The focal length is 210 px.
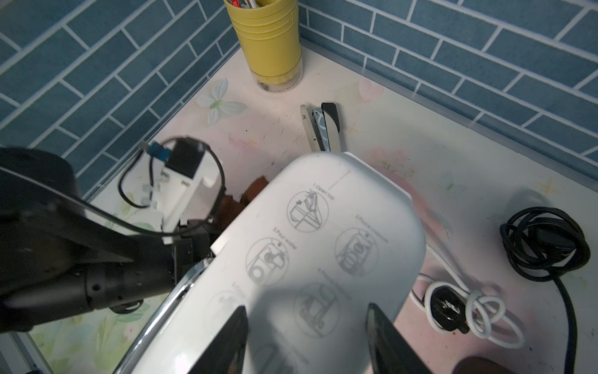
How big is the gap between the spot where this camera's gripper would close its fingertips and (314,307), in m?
0.007

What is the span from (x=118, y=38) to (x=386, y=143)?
1.666 feet

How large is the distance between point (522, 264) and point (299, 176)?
379 mm

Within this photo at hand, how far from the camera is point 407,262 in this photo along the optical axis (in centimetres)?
10.7

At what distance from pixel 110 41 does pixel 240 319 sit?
50.0cm

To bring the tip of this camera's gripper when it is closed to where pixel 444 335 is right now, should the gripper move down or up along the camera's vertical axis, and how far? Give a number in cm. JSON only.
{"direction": "down", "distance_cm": 13.4}

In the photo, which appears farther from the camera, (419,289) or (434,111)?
(434,111)

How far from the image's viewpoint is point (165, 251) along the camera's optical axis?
18.3cm

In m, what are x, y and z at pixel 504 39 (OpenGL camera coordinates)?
(0.292, 0.208, -0.302)

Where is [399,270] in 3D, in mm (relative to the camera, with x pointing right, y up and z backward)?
(49, -35, -106)

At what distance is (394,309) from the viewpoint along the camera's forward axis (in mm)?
102

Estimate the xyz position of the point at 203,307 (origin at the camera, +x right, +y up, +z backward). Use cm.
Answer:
(-4.8, -5.1, -10.2)

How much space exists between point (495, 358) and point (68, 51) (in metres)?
0.750

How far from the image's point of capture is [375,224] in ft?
0.371

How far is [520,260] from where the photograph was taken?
11.93 inches

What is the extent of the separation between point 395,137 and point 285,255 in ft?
1.219

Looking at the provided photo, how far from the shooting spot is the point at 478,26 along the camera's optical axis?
30.8 centimetres

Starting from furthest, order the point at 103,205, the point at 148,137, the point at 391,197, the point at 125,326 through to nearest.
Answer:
1. the point at 148,137
2. the point at 103,205
3. the point at 125,326
4. the point at 391,197

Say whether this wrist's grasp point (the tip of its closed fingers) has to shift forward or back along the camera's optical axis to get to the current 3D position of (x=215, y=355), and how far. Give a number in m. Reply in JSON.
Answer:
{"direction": "back", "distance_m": 0.028}

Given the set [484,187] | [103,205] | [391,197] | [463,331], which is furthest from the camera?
[103,205]

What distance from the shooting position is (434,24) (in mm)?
338

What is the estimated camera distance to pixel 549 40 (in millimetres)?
275

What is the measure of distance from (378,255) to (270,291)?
57 mm

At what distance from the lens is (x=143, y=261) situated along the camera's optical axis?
0.579ft

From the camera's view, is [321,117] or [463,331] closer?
[463,331]

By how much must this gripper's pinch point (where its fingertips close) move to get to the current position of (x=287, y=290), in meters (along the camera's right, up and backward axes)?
(-0.008, 0.007, -0.006)

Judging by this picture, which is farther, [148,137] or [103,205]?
[148,137]
